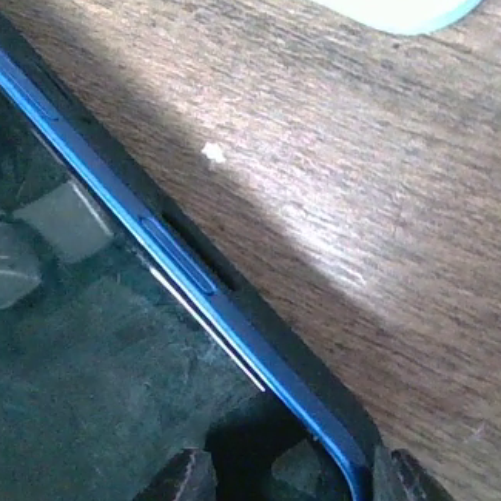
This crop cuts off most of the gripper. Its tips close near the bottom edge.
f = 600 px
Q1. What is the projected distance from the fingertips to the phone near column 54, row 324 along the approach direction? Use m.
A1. 0.020m.

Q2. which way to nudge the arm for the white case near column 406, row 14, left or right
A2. Right.

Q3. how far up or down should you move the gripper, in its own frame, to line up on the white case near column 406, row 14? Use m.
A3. 0.068m up.

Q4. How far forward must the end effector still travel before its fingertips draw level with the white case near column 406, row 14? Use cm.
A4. 2.3cm.

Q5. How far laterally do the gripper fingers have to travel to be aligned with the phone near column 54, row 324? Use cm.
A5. 4.2cm left.

